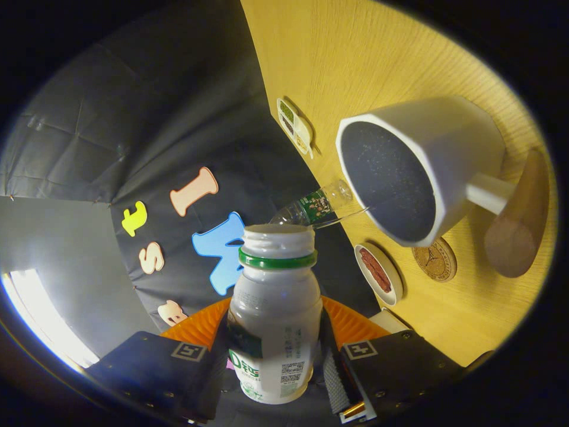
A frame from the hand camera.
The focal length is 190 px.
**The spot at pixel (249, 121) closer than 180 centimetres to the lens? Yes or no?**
yes

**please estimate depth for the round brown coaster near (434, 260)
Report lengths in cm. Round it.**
~20 centimetres

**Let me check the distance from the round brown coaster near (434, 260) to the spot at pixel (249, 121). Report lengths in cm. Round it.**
~102 centimetres

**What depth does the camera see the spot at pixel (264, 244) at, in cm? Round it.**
~9 centimetres

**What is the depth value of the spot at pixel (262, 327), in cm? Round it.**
~8 centimetres

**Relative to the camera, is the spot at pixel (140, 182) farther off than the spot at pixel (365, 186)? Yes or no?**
yes

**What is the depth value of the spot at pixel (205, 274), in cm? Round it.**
~83 centimetres

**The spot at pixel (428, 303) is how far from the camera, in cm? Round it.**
~23 centimetres

